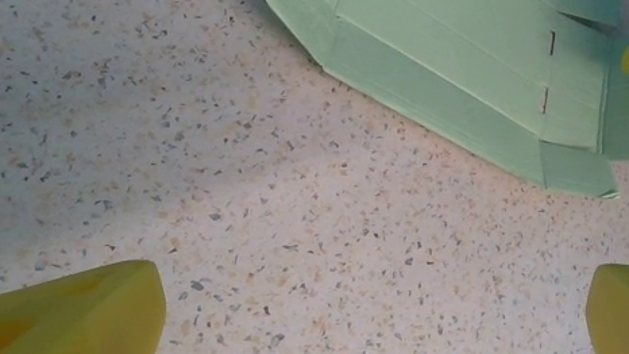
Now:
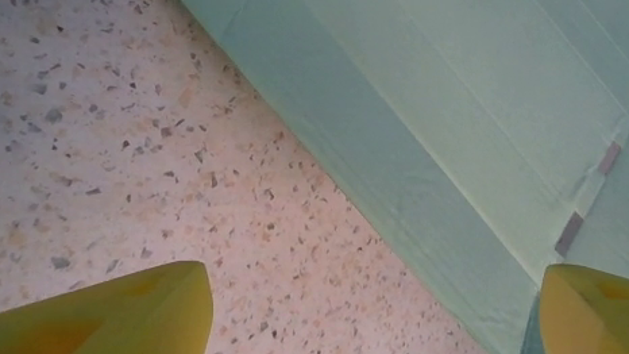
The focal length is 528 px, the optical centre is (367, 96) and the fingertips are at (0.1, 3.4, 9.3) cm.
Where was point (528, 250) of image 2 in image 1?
[528, 119]
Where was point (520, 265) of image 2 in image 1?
[527, 129]
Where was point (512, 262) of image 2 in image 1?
[523, 129]
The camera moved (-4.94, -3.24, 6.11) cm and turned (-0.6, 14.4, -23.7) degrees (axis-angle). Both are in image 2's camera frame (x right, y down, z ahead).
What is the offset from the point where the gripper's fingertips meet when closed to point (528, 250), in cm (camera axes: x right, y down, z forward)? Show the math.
Match in image 1: (528, 119)
Lens distortion: small
Without the rotation = (528, 119) rotated by (0.6, -14.4, 23.7) degrees = (374, 147)
Disparity in x = 374 - 528 = -154 px
Pixels from centre = 374 - 367 = 7 px
Depth = (focal length * move right - pixels from centre * move ahead) / disparity = (528 * (-4.94) - 7 * 6.11) / (-154) = (-2608.32 - 42.77) / (-154) = -2651.09 / (-154) = 17.2 cm
Right of the camera = (x - centre x) * depth / focal length = (528 - 367) * 17.2 / 528 = 5.2 cm
Down from the camera = (y - centre y) * depth / focal length = (250 - 96) * 17.2 / 528 = 5.0 cm
Offset = (right, down, depth) - fingertips = (5.2, 5.0, 17.2) - (0.1, 3.4, 9.3) = (5.1, 1.6, 7.9) cm
Between the fingers? no
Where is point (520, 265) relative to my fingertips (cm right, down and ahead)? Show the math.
Match in image 1: (527, 129)
Lens distortion: small
Without the rotation = (527, 129) rotated by (0.6, -14.4, 23.7) degrees = (369, 155)
Disparity in x = 369 - 520 = -151 px
Pixels from centre = 369 - 367 = 2 px
Depth = (focal length * move right - pixels from centre * move ahead) / disparity = (528 * (-4.94) - 2 * 6.11) / (-151) = (-2608.32 - 12.22) / (-151) = -2620.54 / (-151) = 17.4 cm
Right of the camera = (x - centre x) * depth / focal length = (520 - 367) * 17.4 / 528 = 5.0 cm
Down from the camera = (y - centre y) * depth / focal length = (265 - 96) * 17.4 / 528 = 5.6 cm
Offset = (right, down, depth) - fingertips = (5.0, 5.6, 17.4) - (0.1, 3.4, 9.3) = (4.9, 2.2, 8.1) cm
Between the fingers? no
